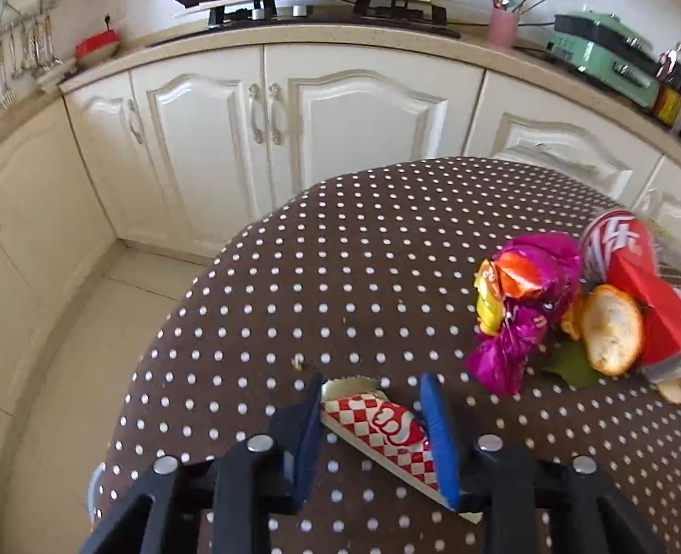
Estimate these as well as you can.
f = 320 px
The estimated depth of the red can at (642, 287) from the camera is 0.100 m.
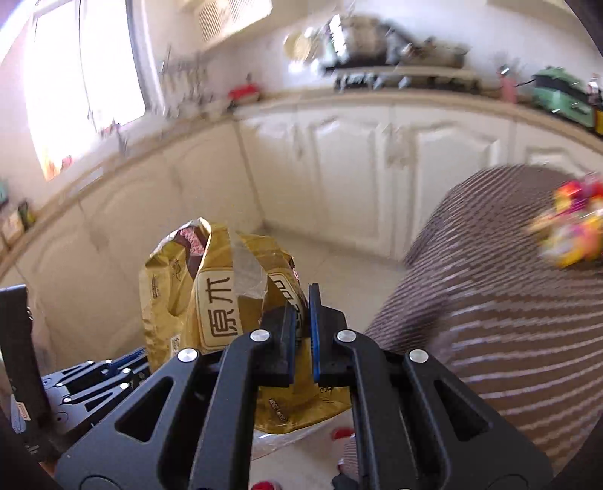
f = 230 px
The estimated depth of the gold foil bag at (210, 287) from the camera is 0.108 m.
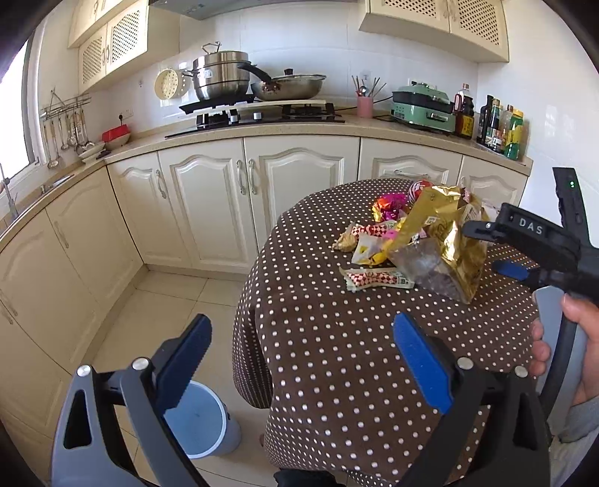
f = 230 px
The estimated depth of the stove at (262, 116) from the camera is 0.780 m.
